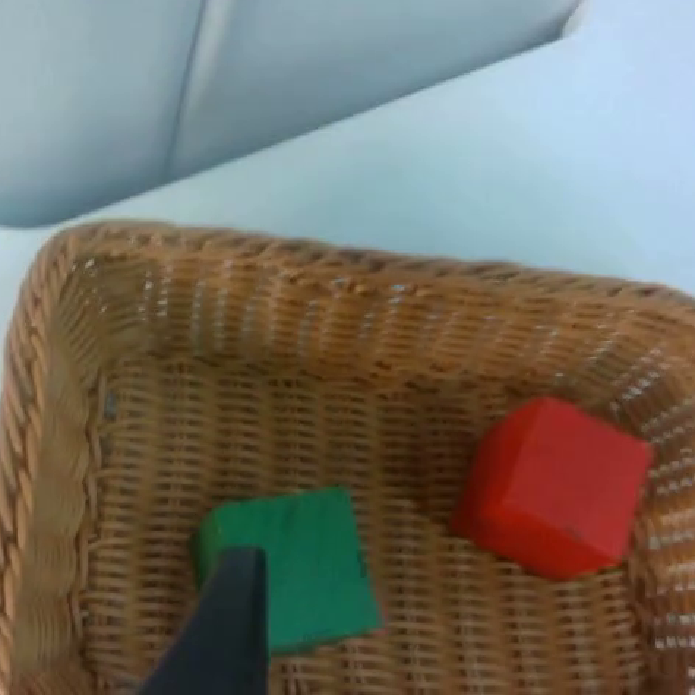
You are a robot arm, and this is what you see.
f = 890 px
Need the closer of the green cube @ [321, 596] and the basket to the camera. The green cube.
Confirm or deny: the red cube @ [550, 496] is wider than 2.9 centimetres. Yep.
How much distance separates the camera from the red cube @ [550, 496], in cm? Approximately 32.8 centimetres.
